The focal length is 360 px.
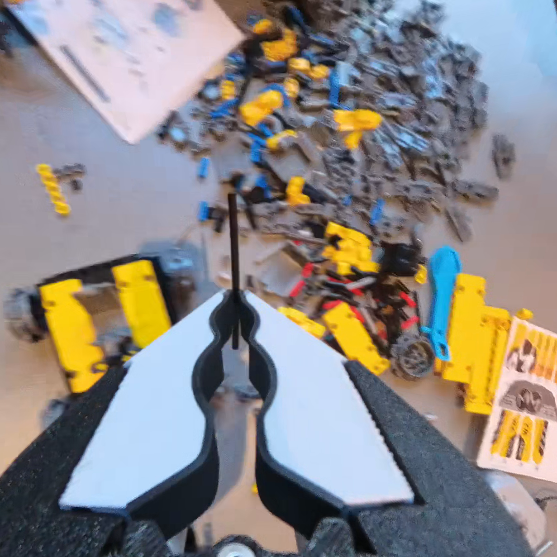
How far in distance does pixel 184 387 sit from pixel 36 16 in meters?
0.34

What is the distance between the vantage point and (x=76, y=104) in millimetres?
289

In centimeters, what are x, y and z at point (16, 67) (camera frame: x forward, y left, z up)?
(28.3, 20.0, 15.5)

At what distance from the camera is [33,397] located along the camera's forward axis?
24.1 cm

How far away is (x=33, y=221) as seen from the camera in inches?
10.42

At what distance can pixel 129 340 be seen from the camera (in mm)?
227

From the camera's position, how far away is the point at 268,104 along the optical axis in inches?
12.57

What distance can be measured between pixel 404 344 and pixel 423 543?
265mm

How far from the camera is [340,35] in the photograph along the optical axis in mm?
345

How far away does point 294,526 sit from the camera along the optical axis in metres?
0.07

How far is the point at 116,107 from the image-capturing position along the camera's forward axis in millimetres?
295

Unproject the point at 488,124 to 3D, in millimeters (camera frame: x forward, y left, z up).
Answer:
(375, -183, 129)

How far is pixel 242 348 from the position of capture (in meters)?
0.29

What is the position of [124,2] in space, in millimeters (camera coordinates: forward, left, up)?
(308, 123, 208)
